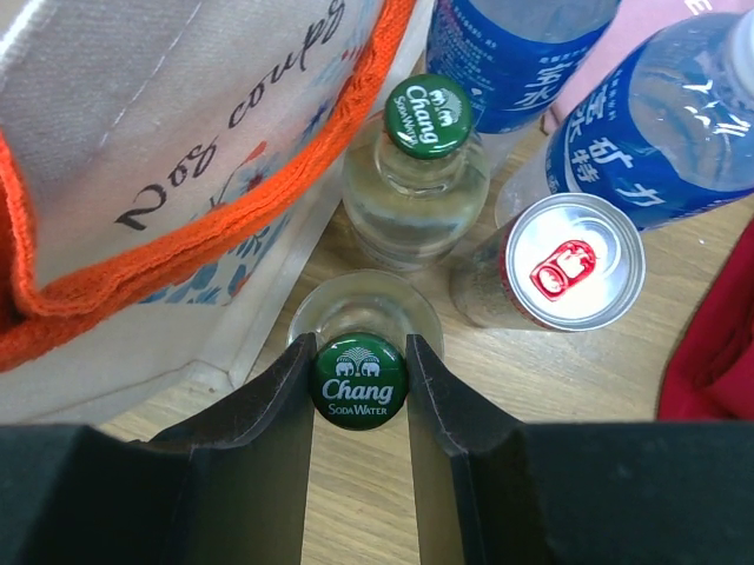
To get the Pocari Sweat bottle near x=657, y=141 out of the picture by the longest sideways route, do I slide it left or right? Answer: left
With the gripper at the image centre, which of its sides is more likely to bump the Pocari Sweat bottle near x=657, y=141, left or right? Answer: right
